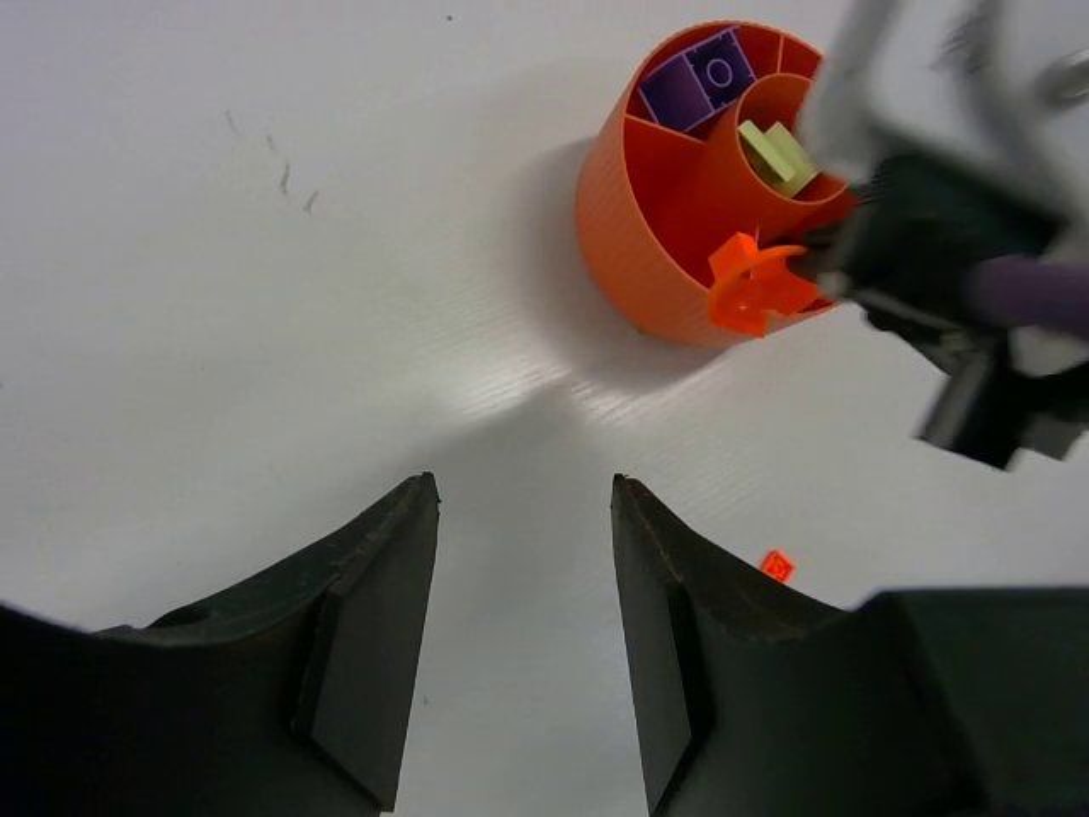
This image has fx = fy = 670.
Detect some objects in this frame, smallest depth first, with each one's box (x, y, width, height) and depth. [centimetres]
1. purple block: [640, 29, 115, 104], 30.7 cm
2. orange round container: [575, 20, 277, 327], 35.4 cm

